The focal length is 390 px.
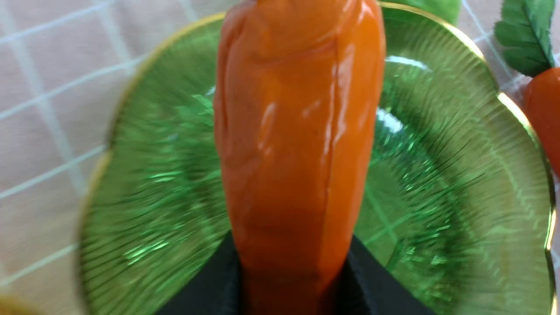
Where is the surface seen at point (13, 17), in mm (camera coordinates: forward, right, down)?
(229, -156, -84)

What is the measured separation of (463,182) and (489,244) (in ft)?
0.141

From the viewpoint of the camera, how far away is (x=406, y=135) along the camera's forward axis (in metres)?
0.274

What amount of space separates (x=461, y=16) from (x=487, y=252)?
0.604 ft

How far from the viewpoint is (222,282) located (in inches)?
3.37

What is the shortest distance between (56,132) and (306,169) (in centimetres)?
19.9

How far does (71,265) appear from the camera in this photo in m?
0.210

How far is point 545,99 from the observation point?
0.302 m

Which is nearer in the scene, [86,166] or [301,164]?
[301,164]

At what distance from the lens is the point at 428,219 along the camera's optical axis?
267 millimetres

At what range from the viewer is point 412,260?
25.9 cm

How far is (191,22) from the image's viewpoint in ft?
0.840

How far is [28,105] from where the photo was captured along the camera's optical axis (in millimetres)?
222

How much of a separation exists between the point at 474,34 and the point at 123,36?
259mm

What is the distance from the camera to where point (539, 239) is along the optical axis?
0.806ft

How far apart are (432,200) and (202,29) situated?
0.605 feet

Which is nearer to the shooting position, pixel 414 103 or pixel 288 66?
pixel 288 66

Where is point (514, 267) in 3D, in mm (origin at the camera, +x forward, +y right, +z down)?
(248, 145, 66)

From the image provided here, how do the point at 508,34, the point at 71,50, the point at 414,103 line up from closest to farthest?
the point at 71,50
the point at 414,103
the point at 508,34

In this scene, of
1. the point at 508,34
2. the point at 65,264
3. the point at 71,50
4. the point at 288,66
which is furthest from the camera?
the point at 508,34

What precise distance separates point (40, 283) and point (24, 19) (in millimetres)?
151

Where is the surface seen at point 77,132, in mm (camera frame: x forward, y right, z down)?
(226, -116, -17)

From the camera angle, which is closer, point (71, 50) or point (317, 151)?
point (317, 151)
